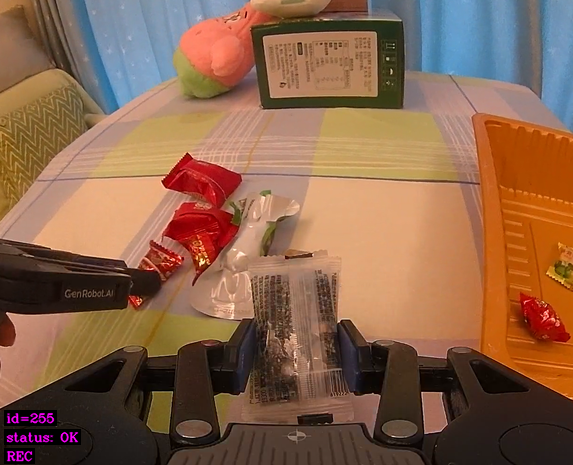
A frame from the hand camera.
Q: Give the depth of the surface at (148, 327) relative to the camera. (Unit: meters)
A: Approx. 0.227 m
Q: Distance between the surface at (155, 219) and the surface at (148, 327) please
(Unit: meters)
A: Approx. 0.126 m
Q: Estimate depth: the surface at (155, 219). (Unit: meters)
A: Approx. 0.321 m
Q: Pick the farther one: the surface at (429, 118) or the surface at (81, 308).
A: The surface at (429, 118)
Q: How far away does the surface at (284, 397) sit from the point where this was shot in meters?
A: Approx. 0.122 m
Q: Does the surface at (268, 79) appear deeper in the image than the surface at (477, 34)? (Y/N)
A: N
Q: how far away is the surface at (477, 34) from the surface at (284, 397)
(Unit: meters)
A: Approx. 0.798 m
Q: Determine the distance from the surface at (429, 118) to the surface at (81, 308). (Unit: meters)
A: Approx. 0.439 m
